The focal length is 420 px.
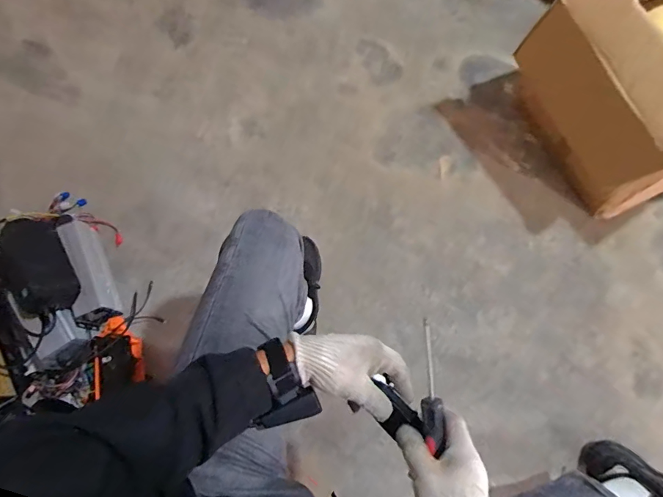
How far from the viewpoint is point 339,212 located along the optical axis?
1095 mm

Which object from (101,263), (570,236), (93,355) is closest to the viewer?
(93,355)

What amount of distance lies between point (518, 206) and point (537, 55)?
1.241 ft

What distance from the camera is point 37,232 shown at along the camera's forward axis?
0.917 metres

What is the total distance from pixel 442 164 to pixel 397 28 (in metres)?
0.449

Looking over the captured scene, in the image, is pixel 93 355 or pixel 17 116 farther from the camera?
pixel 17 116

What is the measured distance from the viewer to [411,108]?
119.0cm

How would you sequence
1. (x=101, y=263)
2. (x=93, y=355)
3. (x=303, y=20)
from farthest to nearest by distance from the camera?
(x=303, y=20) → (x=101, y=263) → (x=93, y=355)

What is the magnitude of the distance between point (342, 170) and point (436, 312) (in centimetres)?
43.5

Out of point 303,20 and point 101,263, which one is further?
point 303,20

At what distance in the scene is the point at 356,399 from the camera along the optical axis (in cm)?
48.8

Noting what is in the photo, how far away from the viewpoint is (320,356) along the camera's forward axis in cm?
47.3

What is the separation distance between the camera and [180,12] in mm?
1198

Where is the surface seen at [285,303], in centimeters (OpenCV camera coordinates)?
(-5.9, 7.0, 53.9)

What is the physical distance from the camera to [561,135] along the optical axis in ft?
3.375

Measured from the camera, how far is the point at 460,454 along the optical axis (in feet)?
1.519

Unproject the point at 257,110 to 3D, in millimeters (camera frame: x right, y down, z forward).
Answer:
(-208, -385, 1163)

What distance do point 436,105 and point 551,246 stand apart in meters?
0.488

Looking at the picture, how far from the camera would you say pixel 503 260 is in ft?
3.569

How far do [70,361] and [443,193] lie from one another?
966 mm

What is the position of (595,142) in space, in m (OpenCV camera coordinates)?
(0.601, -0.242, 0.991)

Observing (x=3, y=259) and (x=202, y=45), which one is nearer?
(x=3, y=259)

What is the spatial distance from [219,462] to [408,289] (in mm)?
682
